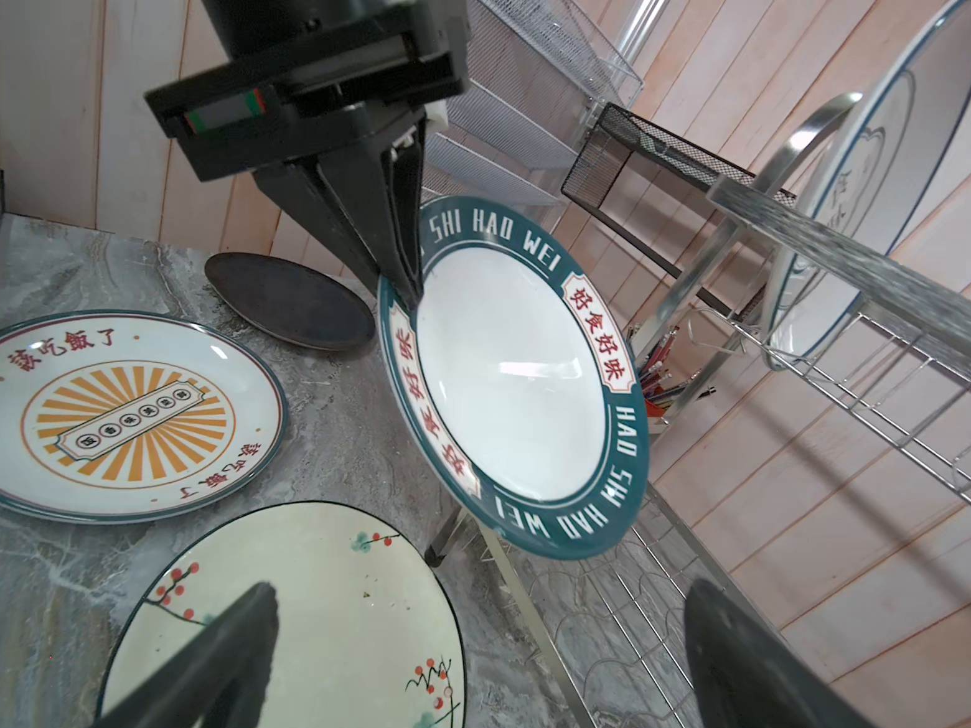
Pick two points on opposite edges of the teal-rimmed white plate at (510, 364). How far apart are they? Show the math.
Real size ≈ 18.8 cm
Edges: (428, 203), (600, 552)
Size in the image = √((600 − 428)² + (552 − 203)²) = 389 px
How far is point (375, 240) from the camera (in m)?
0.165
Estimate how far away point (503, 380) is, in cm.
24.9
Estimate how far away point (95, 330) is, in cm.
34.2
